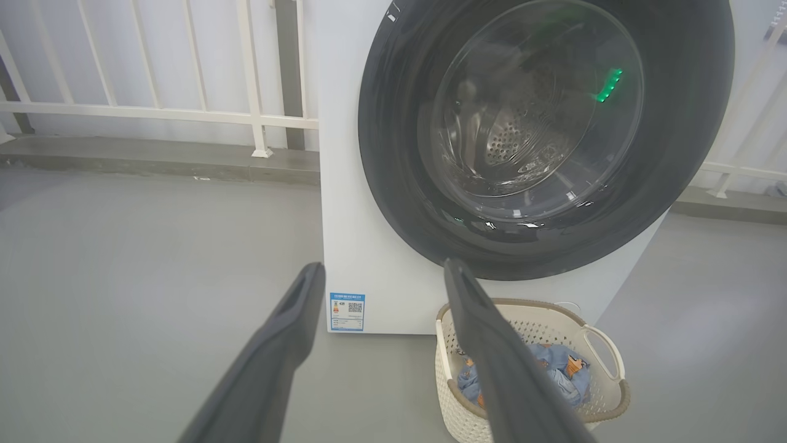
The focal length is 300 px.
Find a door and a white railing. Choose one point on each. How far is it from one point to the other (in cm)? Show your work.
Door: pixel (399, 185), depth ≈ 43.8 cm
White railing: pixel (154, 111), depth ≈ 121.9 cm
Gap in the image plane ≈ 110.8 cm
Depth gap = 121.9 - 43.8 = 78.1 cm
Straight-line distance = √(gap in the image plane² + depth gap²) = √(110.8² + 78.1²) = 135.6 cm
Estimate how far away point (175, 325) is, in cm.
64.9
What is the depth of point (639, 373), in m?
0.655
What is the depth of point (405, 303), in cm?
60.1
